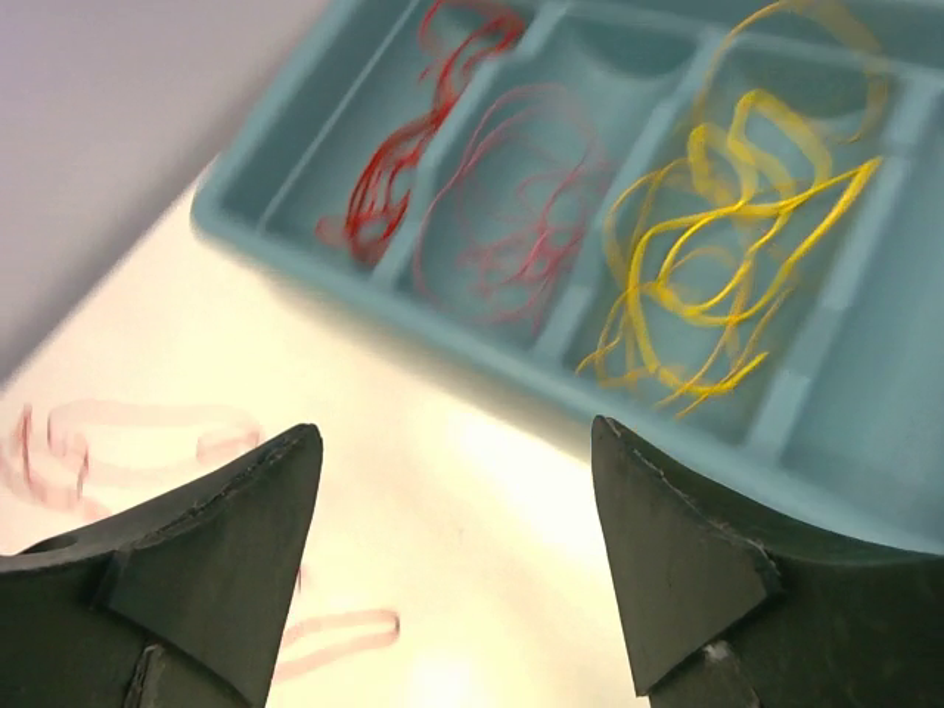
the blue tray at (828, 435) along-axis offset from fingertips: 0.083 m
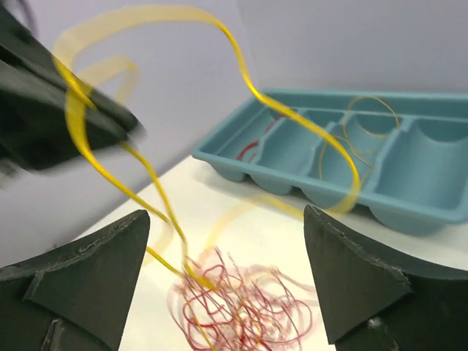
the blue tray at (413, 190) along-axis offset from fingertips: 0.209 m
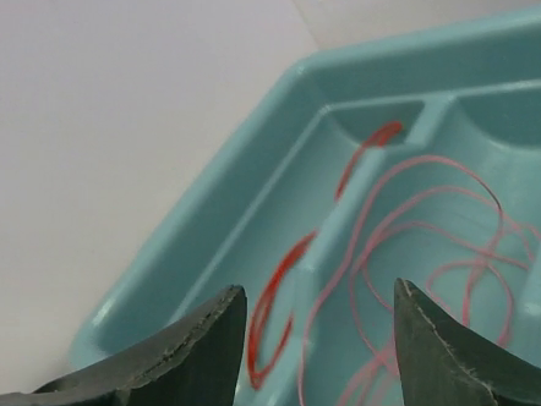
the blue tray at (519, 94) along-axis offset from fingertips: 0.181 m
